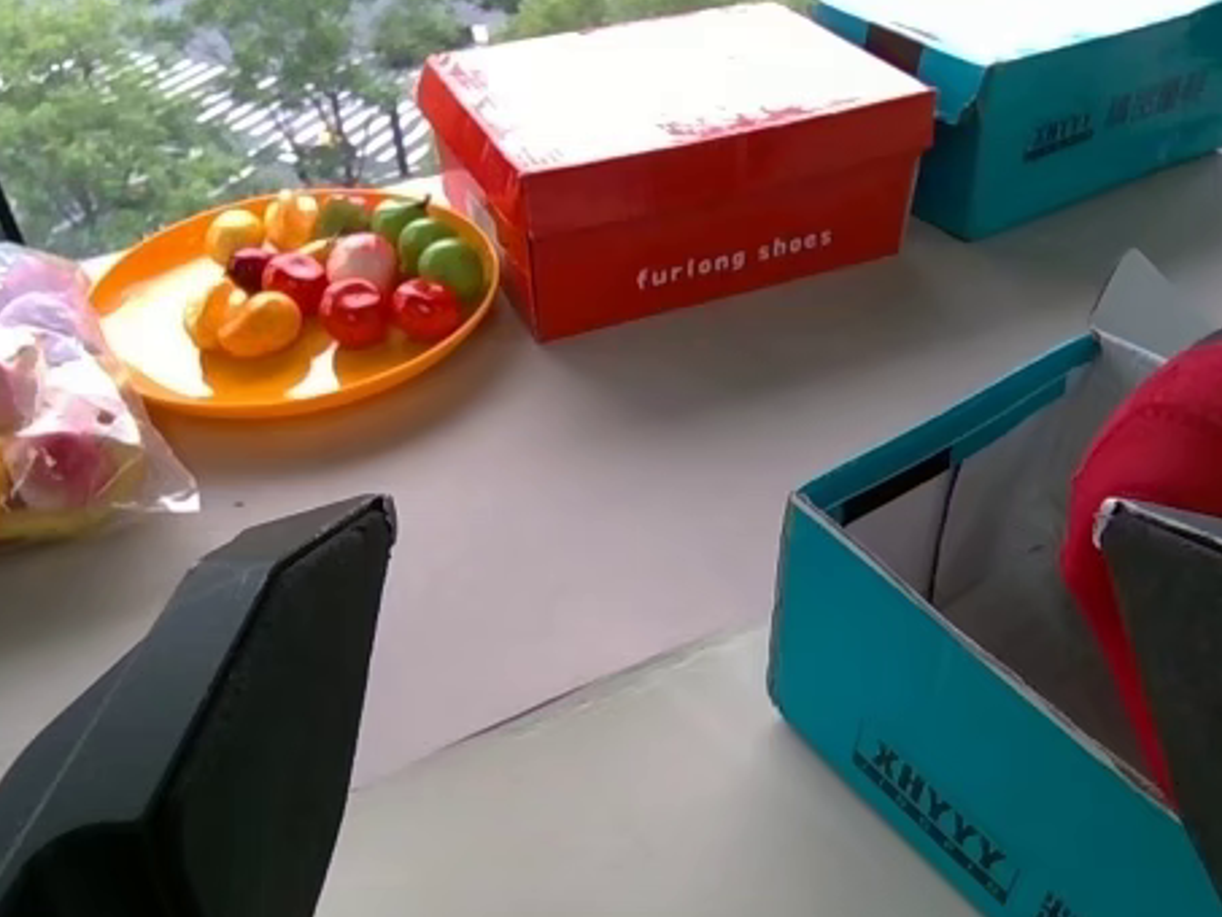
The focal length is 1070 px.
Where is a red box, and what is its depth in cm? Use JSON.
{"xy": [689, 157], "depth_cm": 46.4}
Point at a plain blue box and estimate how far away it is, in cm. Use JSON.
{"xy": [1066, 52], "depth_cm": 52.5}
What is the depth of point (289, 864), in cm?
7.6
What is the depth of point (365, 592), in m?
0.096
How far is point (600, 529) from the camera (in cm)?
40.5
